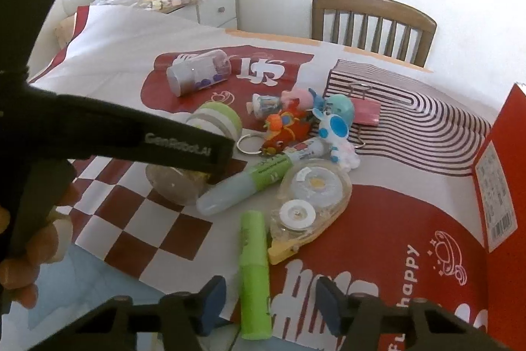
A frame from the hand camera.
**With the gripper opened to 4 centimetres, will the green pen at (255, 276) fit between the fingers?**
yes

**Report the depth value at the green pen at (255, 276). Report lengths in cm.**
approx. 15.6 centimetres

